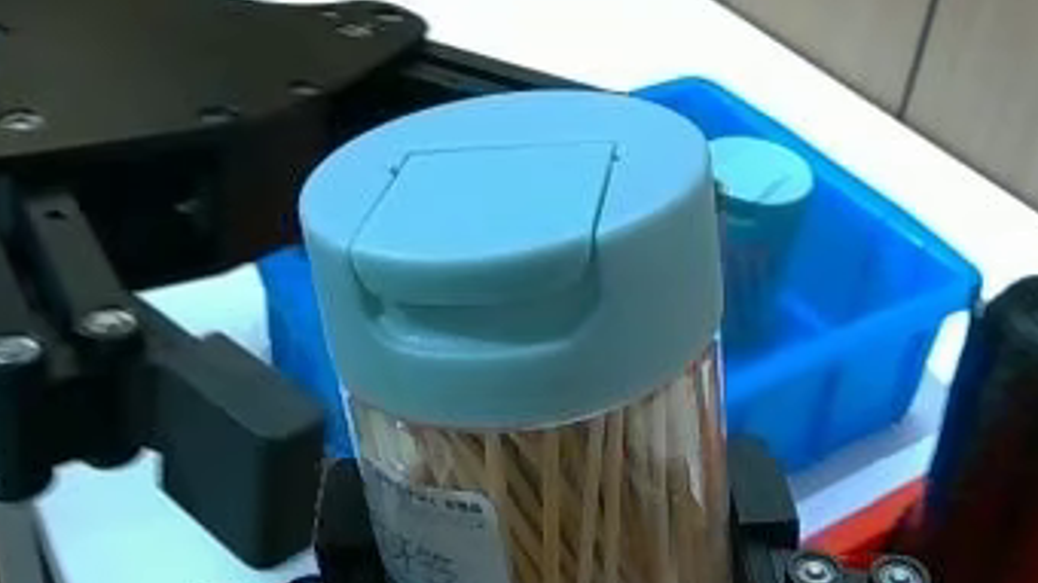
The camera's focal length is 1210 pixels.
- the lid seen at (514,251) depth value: 11.6 cm.
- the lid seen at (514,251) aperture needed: 4.4 cm.
